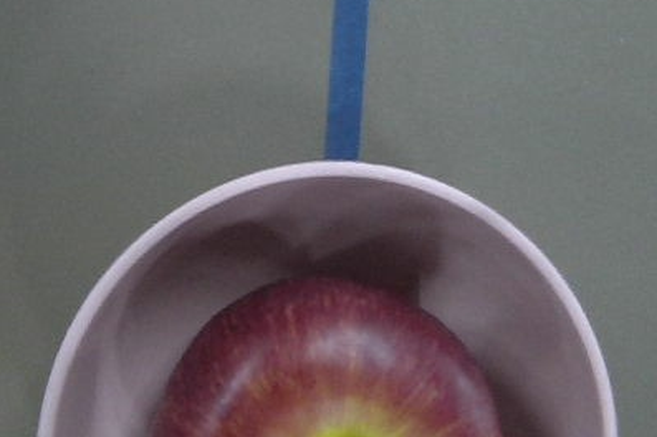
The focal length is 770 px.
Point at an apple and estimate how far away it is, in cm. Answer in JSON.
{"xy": [325, 416], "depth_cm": 16.3}
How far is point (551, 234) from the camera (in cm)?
22.2
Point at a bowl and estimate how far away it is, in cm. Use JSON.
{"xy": [394, 229], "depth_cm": 18.6}
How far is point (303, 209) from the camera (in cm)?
18.2
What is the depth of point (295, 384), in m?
0.163
